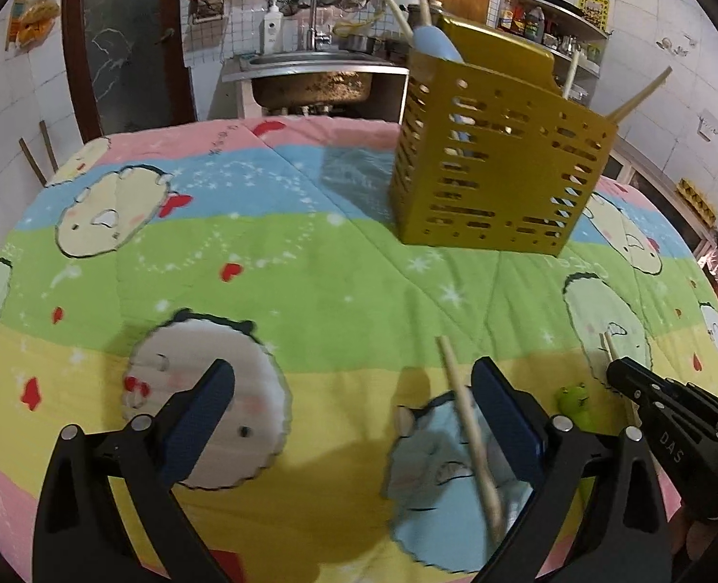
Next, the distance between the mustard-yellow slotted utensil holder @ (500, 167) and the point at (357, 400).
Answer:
16.0 cm
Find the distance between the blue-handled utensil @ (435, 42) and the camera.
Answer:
14.2 cm
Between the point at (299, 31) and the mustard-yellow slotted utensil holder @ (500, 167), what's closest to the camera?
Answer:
the mustard-yellow slotted utensil holder @ (500, 167)
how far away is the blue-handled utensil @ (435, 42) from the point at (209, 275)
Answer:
21.8 cm
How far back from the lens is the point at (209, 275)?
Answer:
17.0 cm
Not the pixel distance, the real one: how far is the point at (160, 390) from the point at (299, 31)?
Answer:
147.8 cm
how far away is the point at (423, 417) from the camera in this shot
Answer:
13.2 cm
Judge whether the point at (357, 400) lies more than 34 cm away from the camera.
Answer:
nope
